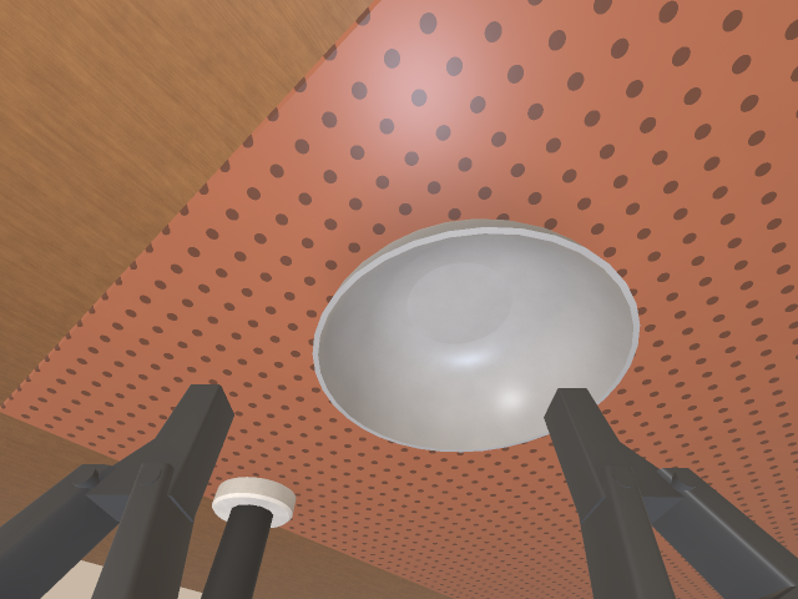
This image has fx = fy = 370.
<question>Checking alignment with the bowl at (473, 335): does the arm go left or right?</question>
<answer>Right</answer>
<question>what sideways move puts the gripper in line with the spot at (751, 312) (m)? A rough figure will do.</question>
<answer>Right: 0.25 metres</answer>
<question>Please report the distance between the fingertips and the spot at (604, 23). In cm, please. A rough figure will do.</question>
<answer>18 centimetres</answer>
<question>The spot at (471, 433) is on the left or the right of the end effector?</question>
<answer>Right</answer>
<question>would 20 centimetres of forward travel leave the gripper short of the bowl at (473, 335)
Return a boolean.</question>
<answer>False</answer>
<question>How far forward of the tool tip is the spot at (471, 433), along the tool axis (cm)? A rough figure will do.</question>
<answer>7 centimetres</answer>
